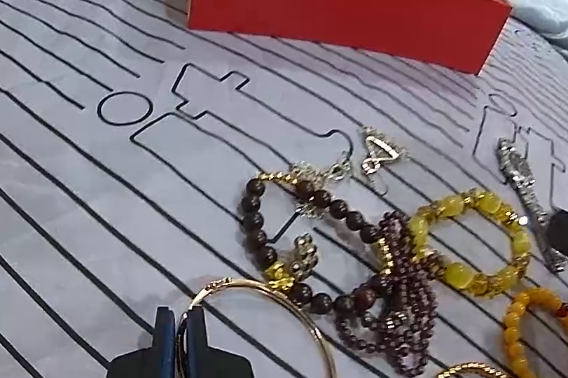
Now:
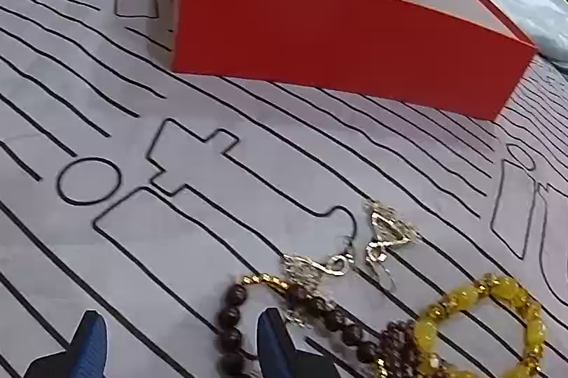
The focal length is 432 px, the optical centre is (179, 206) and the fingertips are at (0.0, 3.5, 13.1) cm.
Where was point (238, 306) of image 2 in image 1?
[258, 196]
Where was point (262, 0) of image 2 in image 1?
out of view
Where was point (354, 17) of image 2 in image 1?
out of view
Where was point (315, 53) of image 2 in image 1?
[315, 13]
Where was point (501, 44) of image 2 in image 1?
[480, 4]
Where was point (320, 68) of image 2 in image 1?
[318, 27]
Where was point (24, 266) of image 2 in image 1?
[75, 171]
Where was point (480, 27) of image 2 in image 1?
out of view
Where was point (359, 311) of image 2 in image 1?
[358, 206]
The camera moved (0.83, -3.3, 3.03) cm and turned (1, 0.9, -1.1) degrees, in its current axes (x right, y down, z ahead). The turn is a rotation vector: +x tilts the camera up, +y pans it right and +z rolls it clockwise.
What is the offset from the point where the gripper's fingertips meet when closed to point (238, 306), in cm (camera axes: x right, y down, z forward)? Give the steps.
In image 1: (258, 196)
Lens distortion: small
With the camera's turn undone = (258, 196) rotated by (-1, -0.9, 1.1) degrees = (251, 205)
Parallax in y = 205 − 306 = -101 px
Pixels from centre = 205 − 206 = -1 px
Depth = (focal length × move down − pixels from centre × move ahead) ÷ parallax = (432 × (-3.3) − (-1) × 3.03) ÷ (-101) = (-1425.6 − (-3.03)) ÷ (-101) = -1422.57 ÷ (-101) = 14.1 cm
Right of the camera = (x − centre x) × depth ÷ focal length = (238 − 179) × 14.1 ÷ 432 = 1.9 cm
Down from the camera = (y − centre y) × depth ÷ focal length = (306 − 206) × 14.1 ÷ 432 = 3.3 cm
From the fingertips = (right, down, depth) − fingertips = (1.9, 3.3, 14.1) − (0.0, 3.5, 13.1) = (1.9, -0.2, 1.0) cm
Would closing now pinch that exact spot? maybe
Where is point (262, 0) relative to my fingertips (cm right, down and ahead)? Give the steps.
In image 1: out of view, so can't triangulate
Depth ≈ 18.5 cm
Right of the camera ≈ 3.9 cm
Down from the camera ≈ -9.8 cm
From the fingertips = (right, down, depth) − fingertips = (3.9, -9.8, 18.5) − (0.0, 3.5, 13.1) = (3.9, -13.3, 5.4) cm
Would closing now pinch that exact spot? no
